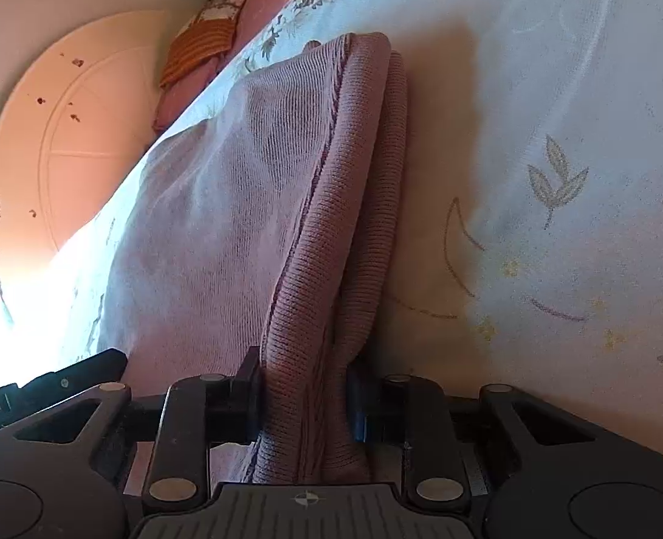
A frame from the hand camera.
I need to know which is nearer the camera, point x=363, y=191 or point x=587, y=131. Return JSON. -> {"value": "point x=587, y=131"}
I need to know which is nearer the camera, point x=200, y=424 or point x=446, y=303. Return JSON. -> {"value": "point x=200, y=424"}
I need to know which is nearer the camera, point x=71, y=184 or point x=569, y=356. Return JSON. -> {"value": "point x=569, y=356"}
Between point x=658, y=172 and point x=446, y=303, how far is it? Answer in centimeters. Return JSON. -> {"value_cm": 6.9}
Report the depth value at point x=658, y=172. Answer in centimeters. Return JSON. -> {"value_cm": 8.7}
